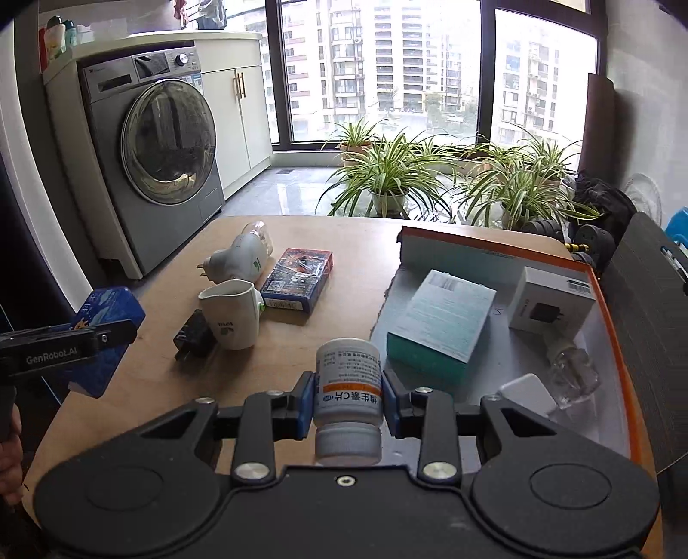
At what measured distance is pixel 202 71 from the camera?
1026 millimetres

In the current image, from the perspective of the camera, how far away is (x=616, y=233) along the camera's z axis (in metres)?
0.871

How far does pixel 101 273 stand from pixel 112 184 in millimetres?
399

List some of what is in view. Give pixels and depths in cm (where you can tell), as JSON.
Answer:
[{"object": "clear bottle", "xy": [572, 366]}, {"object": "plug-in repeller", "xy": [239, 254], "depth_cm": 33.2}, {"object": "white pill bottle", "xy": [348, 391], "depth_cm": 12.2}, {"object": "black charger", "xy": [191, 338], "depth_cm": 27.8}, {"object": "tray", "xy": [495, 250], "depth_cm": 32.1}, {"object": "card box", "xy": [299, 280], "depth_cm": 33.7}]

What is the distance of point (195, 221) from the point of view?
1233mm

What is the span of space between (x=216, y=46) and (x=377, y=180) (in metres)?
1.045

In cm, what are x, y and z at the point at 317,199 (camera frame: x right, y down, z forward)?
(-14.0, -49.1, 148.0)

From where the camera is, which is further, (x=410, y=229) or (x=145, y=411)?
(x=410, y=229)

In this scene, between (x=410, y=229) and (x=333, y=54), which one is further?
(x=333, y=54)

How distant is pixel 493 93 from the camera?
1.350 m

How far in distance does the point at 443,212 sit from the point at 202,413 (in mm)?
1189

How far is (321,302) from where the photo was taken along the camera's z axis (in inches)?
13.28

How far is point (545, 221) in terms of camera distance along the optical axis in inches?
35.05

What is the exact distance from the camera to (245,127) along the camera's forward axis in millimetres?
1496

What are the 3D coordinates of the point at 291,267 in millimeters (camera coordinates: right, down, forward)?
(-62, -39, 356)

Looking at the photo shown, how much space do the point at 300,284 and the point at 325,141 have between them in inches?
69.04

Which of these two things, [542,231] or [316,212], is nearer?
[542,231]

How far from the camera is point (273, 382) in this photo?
26.3 centimetres
